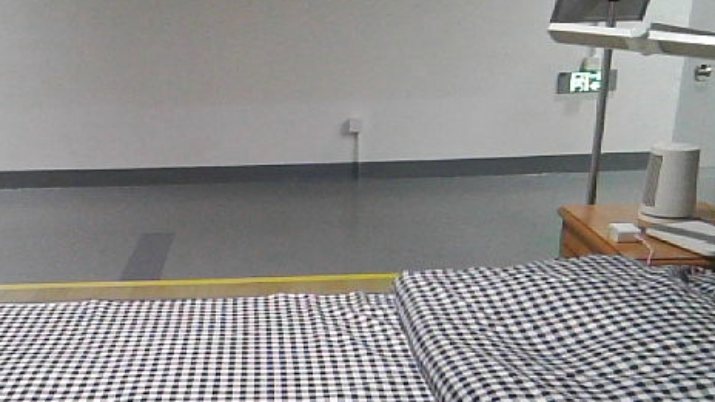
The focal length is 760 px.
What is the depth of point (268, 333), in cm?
131.7
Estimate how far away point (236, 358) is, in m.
1.231
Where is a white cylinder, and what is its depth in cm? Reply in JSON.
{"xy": [674, 160], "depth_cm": 181.2}
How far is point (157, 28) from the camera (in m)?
4.150
